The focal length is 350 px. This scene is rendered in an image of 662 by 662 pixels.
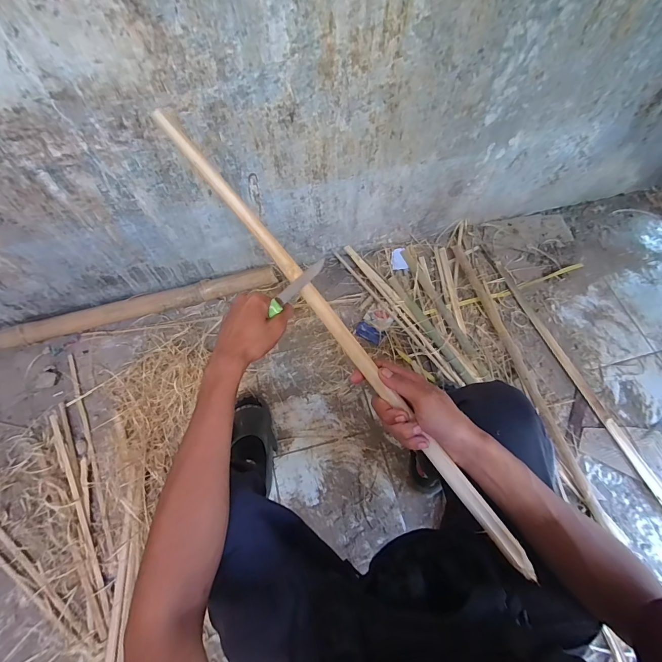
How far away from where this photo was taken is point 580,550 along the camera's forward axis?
0.38 metres

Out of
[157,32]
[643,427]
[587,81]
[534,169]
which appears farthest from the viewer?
[534,169]

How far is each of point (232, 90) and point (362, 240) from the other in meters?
0.63

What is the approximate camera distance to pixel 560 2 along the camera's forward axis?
70.8 centimetres

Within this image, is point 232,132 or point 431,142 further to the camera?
point 431,142

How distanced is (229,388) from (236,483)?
5.02 inches

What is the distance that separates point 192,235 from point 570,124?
1.14 meters

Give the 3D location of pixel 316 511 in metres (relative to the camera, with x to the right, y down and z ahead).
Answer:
(-0.038, 0.478, 0.916)

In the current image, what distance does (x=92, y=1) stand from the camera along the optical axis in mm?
529

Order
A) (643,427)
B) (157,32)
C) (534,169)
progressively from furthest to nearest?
(534,169)
(643,427)
(157,32)

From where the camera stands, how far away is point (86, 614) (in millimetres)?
842

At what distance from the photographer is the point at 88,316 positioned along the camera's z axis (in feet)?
3.80

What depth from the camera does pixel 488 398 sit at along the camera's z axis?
47.5cm

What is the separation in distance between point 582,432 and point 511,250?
645 mm

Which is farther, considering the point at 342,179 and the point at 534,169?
the point at 534,169

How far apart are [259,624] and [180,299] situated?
974mm

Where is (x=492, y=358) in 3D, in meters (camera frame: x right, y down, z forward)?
(0.502, 0.084, 1.076)

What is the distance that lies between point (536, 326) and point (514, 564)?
0.92m

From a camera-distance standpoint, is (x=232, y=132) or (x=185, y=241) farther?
(x=185, y=241)

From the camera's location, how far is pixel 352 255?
1.18 m

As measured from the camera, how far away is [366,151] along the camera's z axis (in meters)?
0.89

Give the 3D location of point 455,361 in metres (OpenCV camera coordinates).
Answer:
(0.374, 0.091, 1.043)

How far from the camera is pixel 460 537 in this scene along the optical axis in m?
0.46
